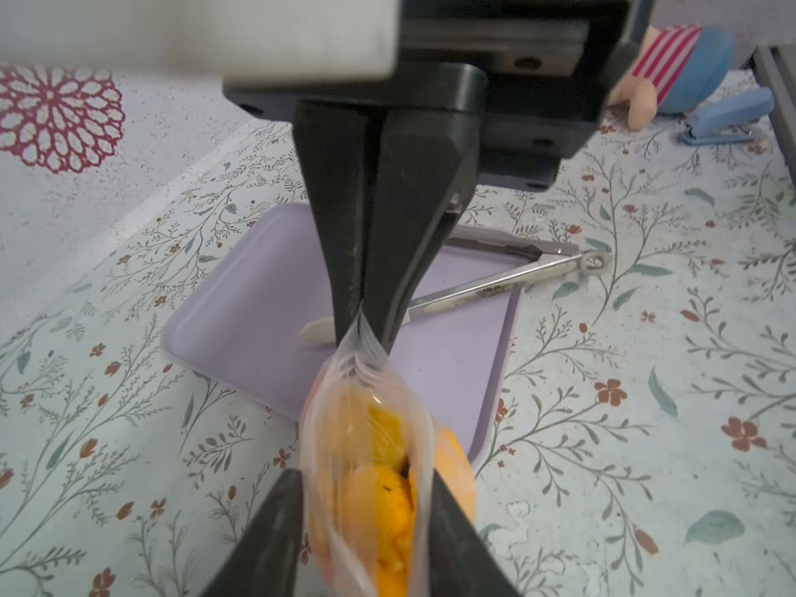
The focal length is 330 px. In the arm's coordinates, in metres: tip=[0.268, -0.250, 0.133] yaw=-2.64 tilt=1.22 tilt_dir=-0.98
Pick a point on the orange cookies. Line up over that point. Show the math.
Orange cookies: at (386, 506)
Where the gripper would land: (368, 484)
Offset right in the picture ≈ 0.006 m
Offset up in the picture ≈ -0.007 m
Picture right, in the arm's axes = (cos(yaw), sin(yaw)) = (cos(-2.64), sin(-2.64)) = (-0.877, -0.481)
Picture up, in the arm's axes = (-sin(yaw), cos(yaw)) = (0.481, -0.877)
Move = offset right × picture right + offset up × picture up = 0.006 × (-0.877, -0.481) + (-0.007) × (0.481, -0.877) = (-0.009, 0.003) m
New position = tip + move = (0.268, -0.250) + (-0.009, 0.003) = (0.259, -0.247) m
Length of the move = √((-0.009)² + 0.003²) = 0.009 m
Lined up to begin with (within 0.02 m)? 0.009 < 0.02, so yes
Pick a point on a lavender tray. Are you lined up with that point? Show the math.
Lavender tray: at (249, 321)
Where the gripper would land: (368, 484)
Offset right in the picture ≈ -0.143 m
Offset up in the picture ≈ 0.170 m
Picture right, in the arm's axes = (cos(yaw), sin(yaw)) = (cos(-2.64), sin(-2.64)) = (-0.877, -0.481)
Picture up, in the arm's axes = (-sin(yaw), cos(yaw)) = (0.481, -0.877)
Move = offset right × picture right + offset up × picture up = -0.143 × (-0.877, -0.481) + 0.170 × (0.481, -0.877) = (0.207, -0.080) m
New position = tip + move = (0.268, -0.250) + (0.207, -0.080) = (0.475, -0.330) m
Length of the move = √(0.207² + (-0.080)²) = 0.222 m
Lined up (within 0.02 m)? 0.222 ≥ 0.02, so no
